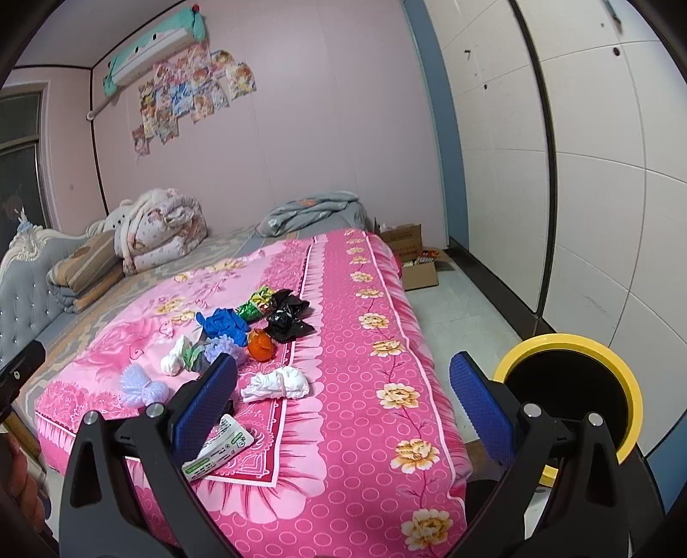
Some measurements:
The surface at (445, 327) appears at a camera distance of 126 cm.
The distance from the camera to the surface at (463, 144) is 123 cm.
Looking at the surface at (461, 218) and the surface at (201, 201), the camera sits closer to the surface at (461, 218).
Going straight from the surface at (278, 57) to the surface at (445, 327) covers 206 cm.
